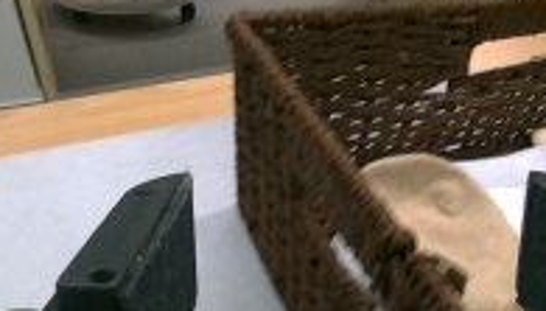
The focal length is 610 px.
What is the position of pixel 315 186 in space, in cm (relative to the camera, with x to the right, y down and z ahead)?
(1.7, 1.2, 23.9)

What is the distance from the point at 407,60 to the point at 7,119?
0.320 meters

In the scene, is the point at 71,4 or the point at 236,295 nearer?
the point at 236,295

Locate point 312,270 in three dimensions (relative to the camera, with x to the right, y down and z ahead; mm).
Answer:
(17, 50, 262)

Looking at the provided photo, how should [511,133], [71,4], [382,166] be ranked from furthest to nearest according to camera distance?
[71,4] > [511,133] > [382,166]

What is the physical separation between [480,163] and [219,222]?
17.1 cm

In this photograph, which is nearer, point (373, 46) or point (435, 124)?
point (373, 46)

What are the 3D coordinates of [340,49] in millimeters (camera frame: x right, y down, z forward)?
(37, -58, 335)

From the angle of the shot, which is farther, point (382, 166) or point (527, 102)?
point (527, 102)

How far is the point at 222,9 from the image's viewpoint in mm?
2080

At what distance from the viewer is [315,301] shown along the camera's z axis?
0.881ft

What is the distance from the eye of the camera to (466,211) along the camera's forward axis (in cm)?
31.6

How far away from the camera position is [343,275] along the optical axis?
234 mm

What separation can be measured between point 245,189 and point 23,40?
1.263 m

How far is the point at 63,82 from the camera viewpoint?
5.618 ft

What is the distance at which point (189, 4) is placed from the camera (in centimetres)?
207.5

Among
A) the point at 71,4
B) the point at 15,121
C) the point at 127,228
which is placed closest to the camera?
the point at 127,228

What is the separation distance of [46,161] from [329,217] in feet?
0.836

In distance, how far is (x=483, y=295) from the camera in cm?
28.7

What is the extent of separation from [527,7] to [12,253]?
33.9 cm

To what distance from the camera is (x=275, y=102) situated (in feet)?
0.855

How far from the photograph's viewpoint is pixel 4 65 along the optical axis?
4.776 ft

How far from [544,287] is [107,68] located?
1774mm
